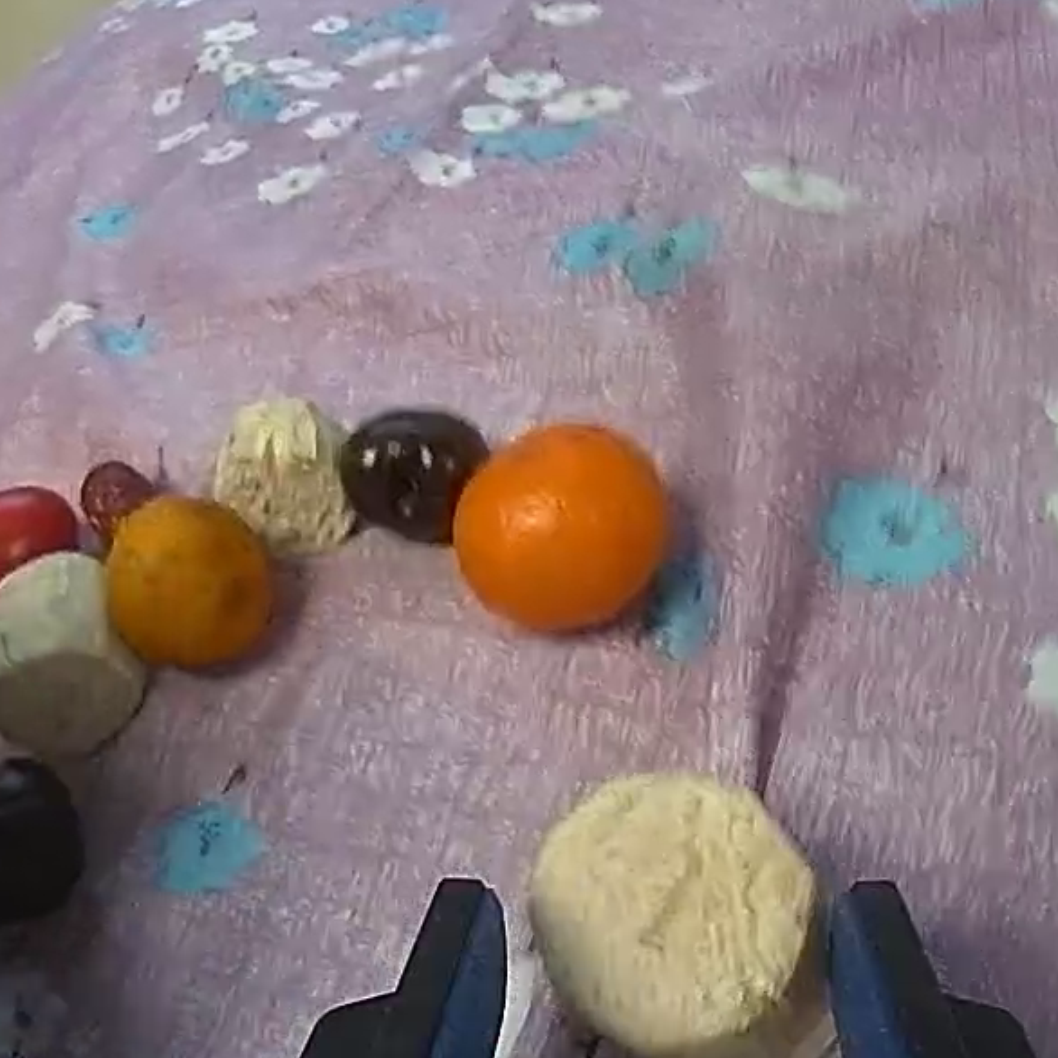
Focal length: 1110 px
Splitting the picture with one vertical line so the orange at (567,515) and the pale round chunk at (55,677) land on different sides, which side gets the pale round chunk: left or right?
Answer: Left.
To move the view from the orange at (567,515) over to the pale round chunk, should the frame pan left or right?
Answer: Left.
